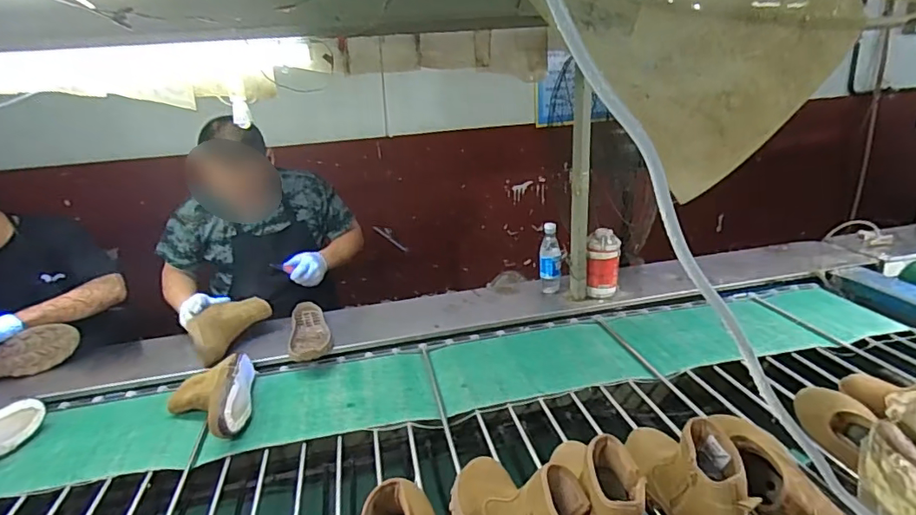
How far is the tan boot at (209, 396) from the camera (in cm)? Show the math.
Opposite edges: (167, 403), (253, 403)
Actual span: about 18.5 cm
Apparent span = 253 - 167 = 86 px
Focal length: about 520 px
Distance = focal length * actual span / apparent span = 520 * 18.5 / 86 = 111.9 cm
